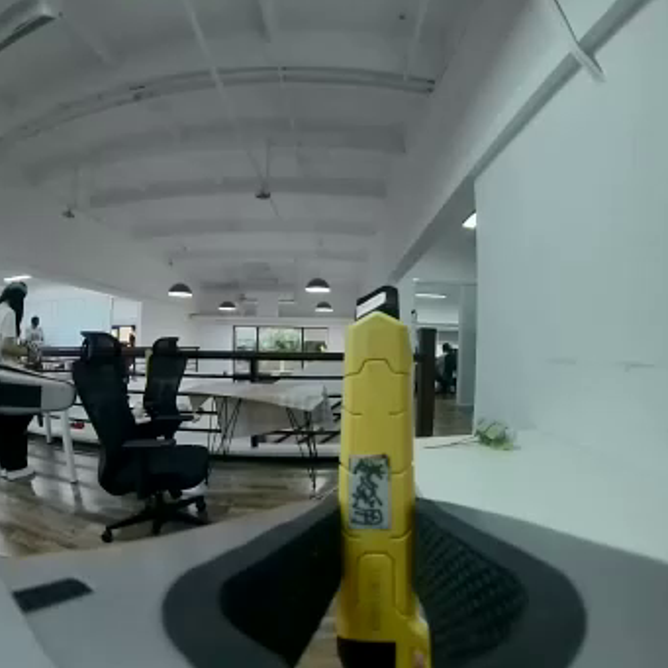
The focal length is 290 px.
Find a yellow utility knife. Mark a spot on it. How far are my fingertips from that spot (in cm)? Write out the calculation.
Where the fingertips would meet: pixel (359, 494), depth ≈ 10.7 cm
Yellow utility knife: pixel (377, 480), depth ≈ 10.1 cm
Forward = object depth − fingertip depth = 10.1 − 10.7 = -0.6 cm
Right of the fingertips ≈ 0.7 cm
Down from the fingertips ≈ -0.8 cm
Distance = √(forward² + right² + down²) = √((-0.6)² + 0.7² + (-0.8)²) = 1.2 cm
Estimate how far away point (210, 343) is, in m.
6.027
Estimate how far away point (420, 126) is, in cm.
265.6
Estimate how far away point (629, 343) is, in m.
0.708
